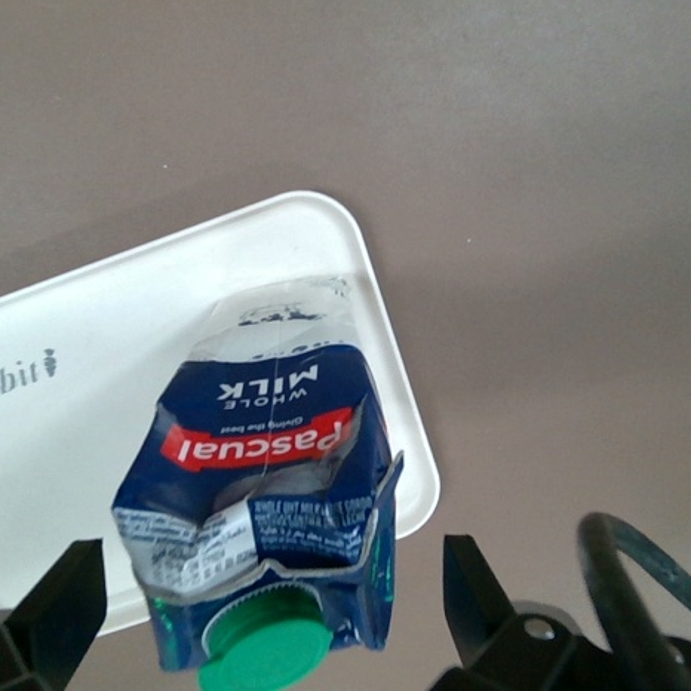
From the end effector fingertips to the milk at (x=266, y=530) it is 33 mm.
